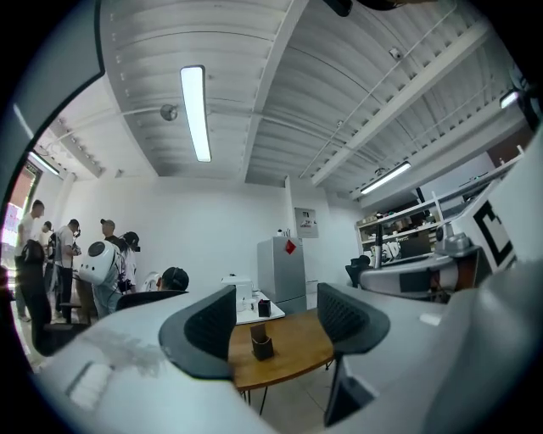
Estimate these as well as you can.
### From where the camera sits, does the point at [321, 222] lie nearer than the point at [372, 201]?
yep

### From the viewpoint of this shot, is the point at [244, 242] under 4.6m away?
yep

### Next, the distance between the point at [192, 279] and the point at [216, 140]. Tell me briefly.
approx 2.07m

### Say the depth of the point at [192, 279]. Tell me briefly.
It's 1.60m away.

### What's the camera's distance to the point at [216, 140]? Tell me briefly.
Depth: 1.59m.

### how far apart the point at [372, 201] and the point at [344, 180]
Tell me briefly.
Close to 1.17m.

### Estimate the distance that separates the point at [206, 195] and the point at [244, 242]. Tell me briefly.
Best guess: 1.06m.

### The point at [206, 195] further away than the point at [344, 180]?
nope

